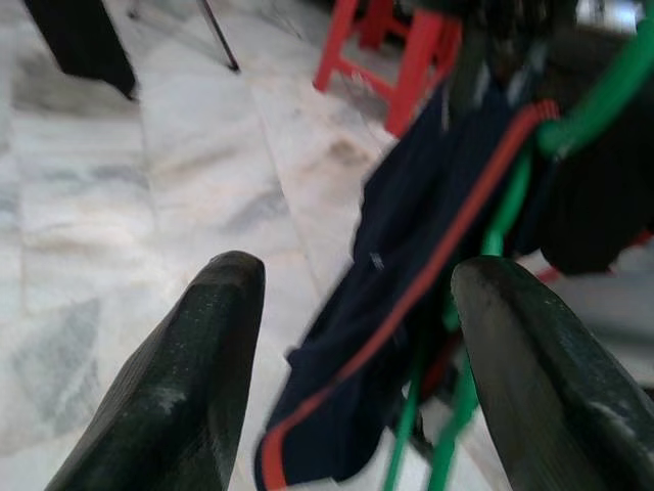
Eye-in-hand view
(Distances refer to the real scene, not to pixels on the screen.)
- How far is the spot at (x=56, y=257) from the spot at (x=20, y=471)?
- 0.403 m
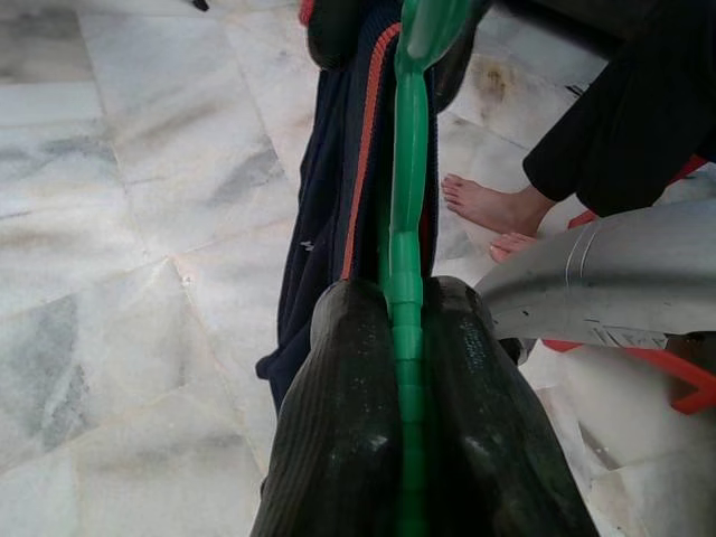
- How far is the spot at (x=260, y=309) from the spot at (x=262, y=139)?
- 0.399 m
